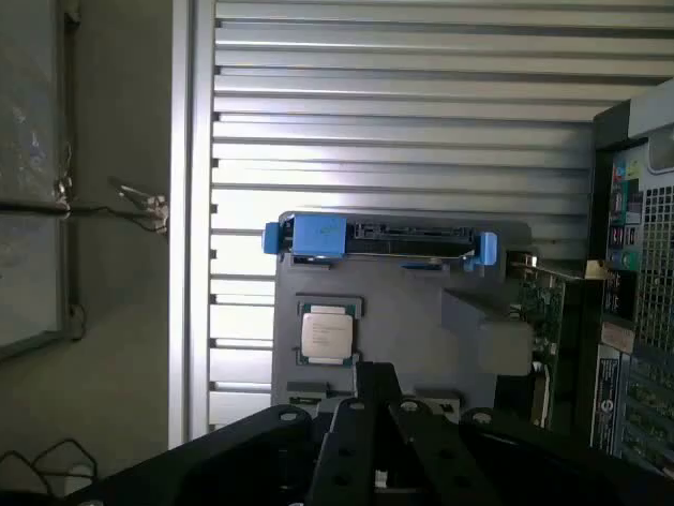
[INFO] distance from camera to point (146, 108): 45.7in.
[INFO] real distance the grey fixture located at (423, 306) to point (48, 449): 54.8in.
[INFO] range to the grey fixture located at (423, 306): 14.2in.
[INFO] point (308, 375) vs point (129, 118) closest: Point (308, 375).
